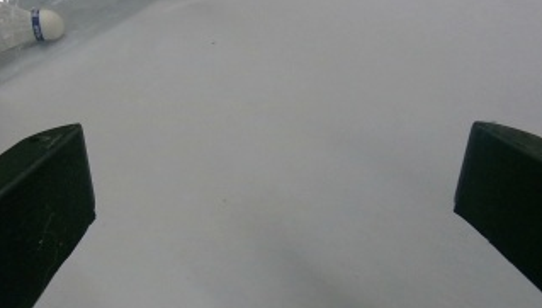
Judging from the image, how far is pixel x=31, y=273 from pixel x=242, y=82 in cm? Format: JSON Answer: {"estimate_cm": 20}
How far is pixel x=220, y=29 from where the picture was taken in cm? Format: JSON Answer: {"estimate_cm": 30}
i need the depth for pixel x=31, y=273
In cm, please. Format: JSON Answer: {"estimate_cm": 6}
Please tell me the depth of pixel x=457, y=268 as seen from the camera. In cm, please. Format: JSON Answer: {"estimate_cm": 16}
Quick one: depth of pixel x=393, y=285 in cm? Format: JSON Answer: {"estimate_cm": 15}
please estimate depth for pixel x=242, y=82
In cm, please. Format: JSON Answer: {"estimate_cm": 25}
